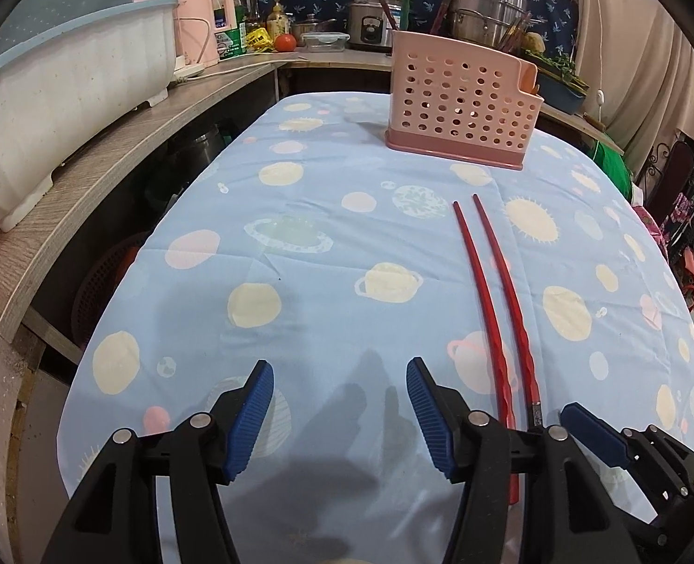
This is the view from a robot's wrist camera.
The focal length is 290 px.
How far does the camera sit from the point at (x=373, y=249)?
20.8 centimeters
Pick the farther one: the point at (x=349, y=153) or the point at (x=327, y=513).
the point at (x=349, y=153)
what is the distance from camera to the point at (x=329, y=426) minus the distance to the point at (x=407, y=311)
-4.4 centimeters
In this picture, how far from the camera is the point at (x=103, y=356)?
14.3 centimeters
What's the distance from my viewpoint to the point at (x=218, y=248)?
20.6 centimeters
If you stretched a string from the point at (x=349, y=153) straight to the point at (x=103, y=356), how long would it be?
30.6 centimeters
